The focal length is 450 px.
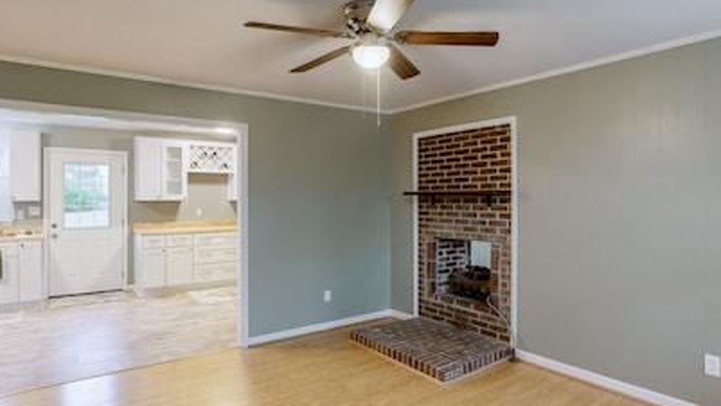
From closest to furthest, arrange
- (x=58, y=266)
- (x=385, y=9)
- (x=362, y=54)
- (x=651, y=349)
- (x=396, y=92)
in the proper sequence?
(x=385, y=9)
(x=362, y=54)
(x=651, y=349)
(x=396, y=92)
(x=58, y=266)

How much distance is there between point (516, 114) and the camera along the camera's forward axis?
149 inches

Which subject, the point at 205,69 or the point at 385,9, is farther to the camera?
the point at 205,69

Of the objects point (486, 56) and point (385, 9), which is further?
point (486, 56)

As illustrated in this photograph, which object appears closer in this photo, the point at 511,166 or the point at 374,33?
the point at 374,33

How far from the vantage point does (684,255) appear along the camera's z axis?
2.86 meters

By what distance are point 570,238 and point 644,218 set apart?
545 millimetres

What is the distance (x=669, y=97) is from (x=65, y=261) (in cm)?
697

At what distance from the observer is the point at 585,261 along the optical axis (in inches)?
133

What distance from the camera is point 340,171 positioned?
4.78 meters

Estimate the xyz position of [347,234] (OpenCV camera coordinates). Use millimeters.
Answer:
(-132, 337, 4826)

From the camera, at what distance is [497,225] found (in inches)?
158

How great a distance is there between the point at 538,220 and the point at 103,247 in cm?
579

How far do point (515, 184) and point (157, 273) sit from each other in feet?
16.1

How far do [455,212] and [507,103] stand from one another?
115 cm

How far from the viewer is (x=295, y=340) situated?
4.31 metres

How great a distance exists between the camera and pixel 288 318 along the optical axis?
4417 millimetres

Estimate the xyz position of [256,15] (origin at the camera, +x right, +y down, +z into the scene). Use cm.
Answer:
(-57, -102, 243)

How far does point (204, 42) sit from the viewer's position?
2842mm

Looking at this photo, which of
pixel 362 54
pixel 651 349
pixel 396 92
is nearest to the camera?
pixel 362 54

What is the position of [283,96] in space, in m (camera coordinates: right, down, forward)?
(-0.75, -1.04, 4.35)

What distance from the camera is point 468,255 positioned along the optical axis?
15.5ft

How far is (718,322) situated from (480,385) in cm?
154
